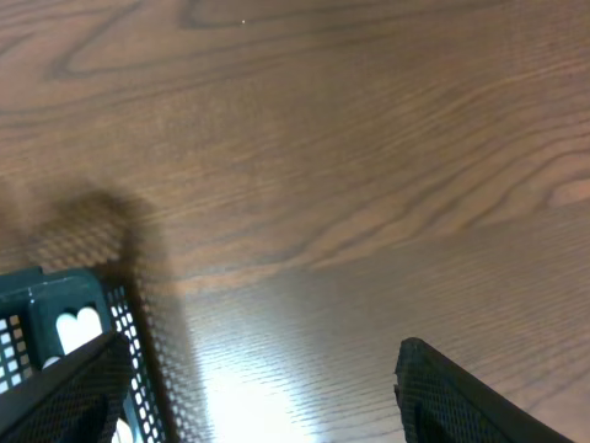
What's the depth to pixel 548,70?
Answer: About 0.379 metres.
What's the length of the vector from pixel 444,303 to pixel 272,247?
Answer: Just about 0.165 metres.
I'd like the distance from the camera to pixel 153,165.
Answer: Somewhere near 0.370 metres.
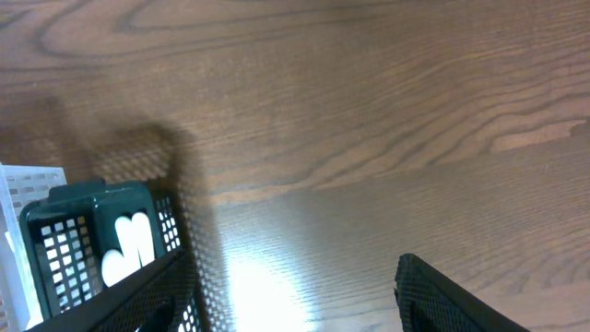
What's the depth to pixel 165,19?
Answer: About 0.366 metres.
What's the length of the vector from pixel 361,58 to pixel 315,243?
Answer: Just about 0.234 metres.
I'd like the distance from the camera to pixel 361,58.
Answer: Somewhere near 0.364 metres.
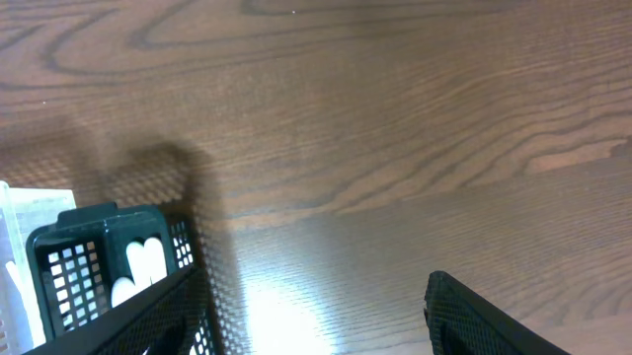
What's the depth to pixel 482,71?
Answer: About 0.369 metres.
What's the length of the vector from pixel 228,209 to pixel 482,71?
Answer: Just about 0.336 metres.
I'd like the distance from the camera to pixel 469,109.
Answer: Somewhere near 0.369 metres.
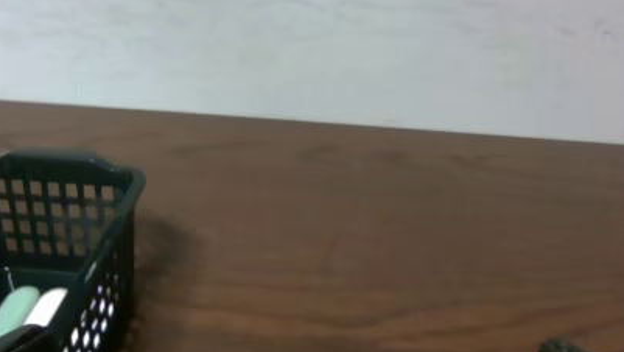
What's the depth to pixel 378,134?
Answer: About 0.612 metres.
What's the length of the vector from pixel 100,35 to pixel 335,52?
Answer: Just about 0.269 metres.
I'd like the distance from the camera to pixel 545,111.
Answer: Somewhere near 0.619 metres.
